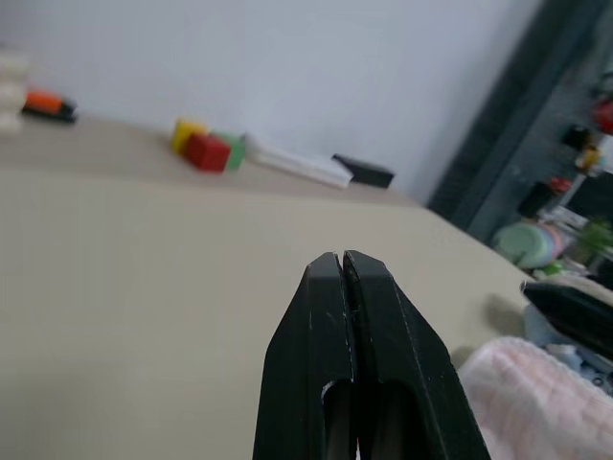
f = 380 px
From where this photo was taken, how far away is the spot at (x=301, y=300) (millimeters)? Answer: Looks like 76 millimeters.
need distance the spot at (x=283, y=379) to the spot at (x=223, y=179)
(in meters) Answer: Roughly 0.459 meters in a straight line.
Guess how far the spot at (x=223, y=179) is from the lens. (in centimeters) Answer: Close to 49.8 centimeters.
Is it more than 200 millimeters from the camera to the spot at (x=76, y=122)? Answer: Yes.
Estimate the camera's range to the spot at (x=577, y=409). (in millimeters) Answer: Roughly 244 millimeters.
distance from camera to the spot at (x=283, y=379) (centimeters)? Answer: It's about 6.1 centimeters away.
